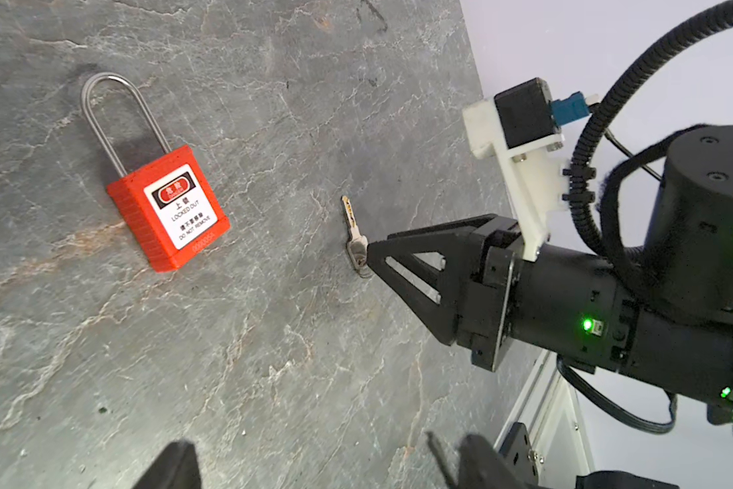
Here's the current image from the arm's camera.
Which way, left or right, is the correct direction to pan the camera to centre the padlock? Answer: Left
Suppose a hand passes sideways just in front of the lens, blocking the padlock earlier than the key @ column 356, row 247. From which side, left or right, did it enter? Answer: Left
